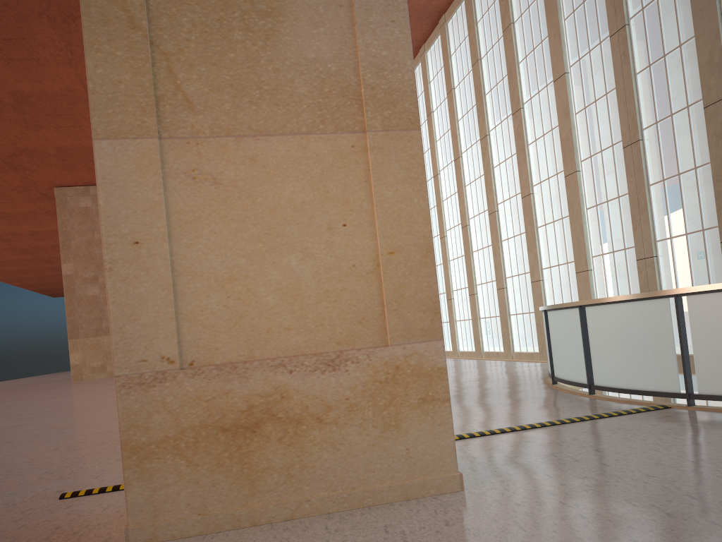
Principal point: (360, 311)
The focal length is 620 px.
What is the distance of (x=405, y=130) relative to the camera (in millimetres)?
6085

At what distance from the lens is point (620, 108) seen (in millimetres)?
19289

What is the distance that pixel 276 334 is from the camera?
18.8 feet

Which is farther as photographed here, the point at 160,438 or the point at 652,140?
the point at 652,140

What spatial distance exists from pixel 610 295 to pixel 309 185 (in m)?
17.4

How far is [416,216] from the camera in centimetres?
606

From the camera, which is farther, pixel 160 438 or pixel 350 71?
pixel 350 71

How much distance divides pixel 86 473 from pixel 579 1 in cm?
2089

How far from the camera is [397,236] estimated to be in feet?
19.7

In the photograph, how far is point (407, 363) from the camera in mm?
5955

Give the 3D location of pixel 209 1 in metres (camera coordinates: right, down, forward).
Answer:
(-1.40, -2.87, 5.76)

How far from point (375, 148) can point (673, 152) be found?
14.6 metres

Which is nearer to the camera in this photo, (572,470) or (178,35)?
(178,35)

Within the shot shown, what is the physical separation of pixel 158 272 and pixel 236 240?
2.44ft

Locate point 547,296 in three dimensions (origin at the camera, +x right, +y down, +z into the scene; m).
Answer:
(7.43, -0.63, 24.84)

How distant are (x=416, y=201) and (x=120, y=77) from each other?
9.50 ft

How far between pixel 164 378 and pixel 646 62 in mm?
18000

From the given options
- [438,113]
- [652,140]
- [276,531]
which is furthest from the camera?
[438,113]

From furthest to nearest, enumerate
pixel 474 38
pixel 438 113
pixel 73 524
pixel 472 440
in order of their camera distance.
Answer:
pixel 438 113
pixel 474 38
pixel 472 440
pixel 73 524

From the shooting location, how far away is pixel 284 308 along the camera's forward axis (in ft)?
18.9

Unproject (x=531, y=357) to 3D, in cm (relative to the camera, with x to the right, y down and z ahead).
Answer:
(721, 193, 2642)

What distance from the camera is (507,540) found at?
4526mm

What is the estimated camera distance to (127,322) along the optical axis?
5.42 metres
